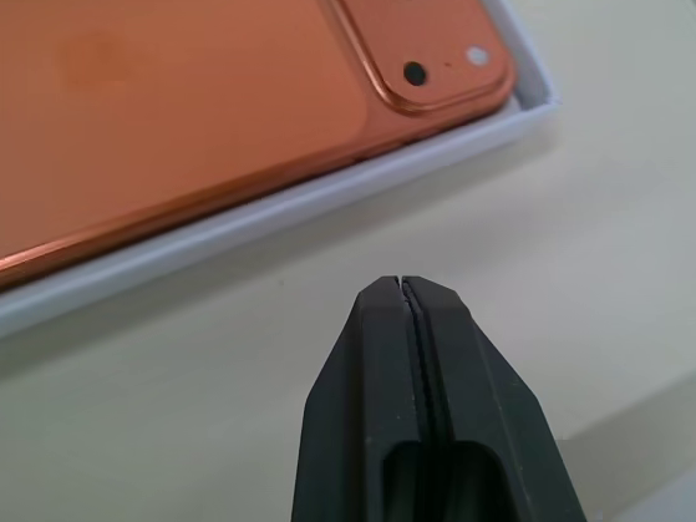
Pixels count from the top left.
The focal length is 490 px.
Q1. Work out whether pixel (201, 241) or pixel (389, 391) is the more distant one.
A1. pixel (201, 241)

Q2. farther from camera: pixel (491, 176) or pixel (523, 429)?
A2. pixel (491, 176)

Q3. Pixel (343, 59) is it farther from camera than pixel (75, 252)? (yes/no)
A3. yes

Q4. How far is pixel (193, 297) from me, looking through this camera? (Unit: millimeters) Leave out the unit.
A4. 134

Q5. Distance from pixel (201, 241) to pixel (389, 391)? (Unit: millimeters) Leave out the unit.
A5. 83

